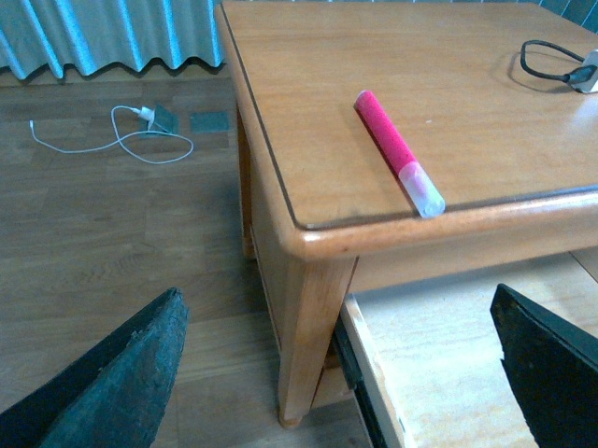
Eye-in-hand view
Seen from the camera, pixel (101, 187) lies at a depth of 967 mm.
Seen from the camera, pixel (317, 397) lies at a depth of 491 mm.
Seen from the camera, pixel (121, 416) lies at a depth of 70 mm.
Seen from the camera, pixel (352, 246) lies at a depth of 223 mm.
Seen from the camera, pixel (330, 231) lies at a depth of 219 mm.
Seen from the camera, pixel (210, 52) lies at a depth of 1391 mm.
